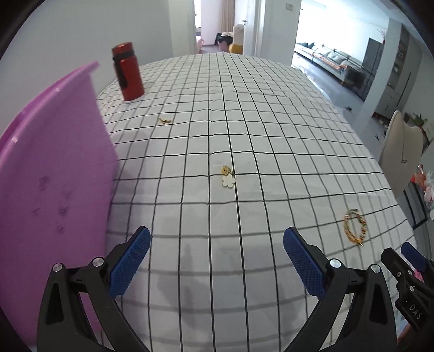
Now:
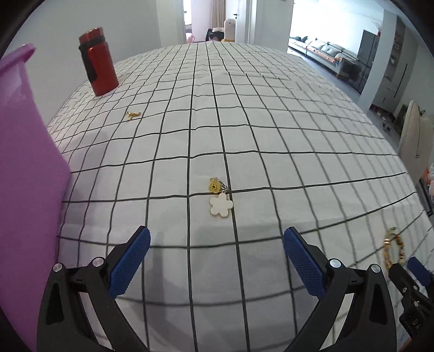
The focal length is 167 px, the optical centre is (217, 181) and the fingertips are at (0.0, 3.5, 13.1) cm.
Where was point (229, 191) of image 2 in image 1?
[234, 174]
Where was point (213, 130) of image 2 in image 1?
[224, 137]
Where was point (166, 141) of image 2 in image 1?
[192, 142]
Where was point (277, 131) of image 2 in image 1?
[267, 138]
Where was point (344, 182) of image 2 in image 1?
[312, 174]
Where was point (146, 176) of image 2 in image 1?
[181, 164]
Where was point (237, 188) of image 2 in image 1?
[238, 172]
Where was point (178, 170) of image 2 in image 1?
[202, 161]
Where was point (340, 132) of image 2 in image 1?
[318, 139]
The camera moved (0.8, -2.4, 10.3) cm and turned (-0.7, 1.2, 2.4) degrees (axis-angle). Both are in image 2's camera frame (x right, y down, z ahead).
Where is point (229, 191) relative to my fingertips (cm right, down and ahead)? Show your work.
In image 1: (234, 174)
Lens distortion: small
With the camera's turn undone = (234, 174) rotated by (0.7, -1.2, -2.4) degrees = (230, 171)
Parallax in y = 171 - 191 = -20 px
Pixels from centre = 171 - 181 = -10 px
Depth = (focal length * move down - pixels from centre * move ahead) / parallax = (167 * (-2.4) - (-10) * 10.3) / (-20) = (-400.8 - (-103)) / (-20) = -297.8 / (-20) = 14.9 cm
Right of the camera = (x - centre x) * depth / focal length = (229 - 217) * 14.9 / 167 = 1.1 cm
Down from the camera = (y - centre y) * depth / focal length = (191 - 181) * 14.9 / 167 = 0.9 cm
Offset = (right, down, depth) - fingertips = (1.1, 0.9, 14.9) - (0.0, 3.5, 13.1) = (1.1, -2.6, 1.8) cm
Would the fingertips close on that exact spot? no
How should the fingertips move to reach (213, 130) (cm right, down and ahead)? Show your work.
In image 1: (224, 137)
Lens distortion: small
With the camera's turn undone = (224, 137) rotated by (0.7, -1.2, -2.4) degrees = (219, 135)
Parallax in x = 219 - 213 = 6 px, too small to triangulate
Depth ~ 19.8 cm
Right of the camera ~ -0.5 cm
Down from the camera ~ -6.3 cm
Offset = (right, down, depth) - fingertips = (-0.5, -6.3, 19.8) - (0.0, 3.5, 13.1) = (-0.5, -9.8, 6.7) cm
Would the fingertips close on that exact spot? no
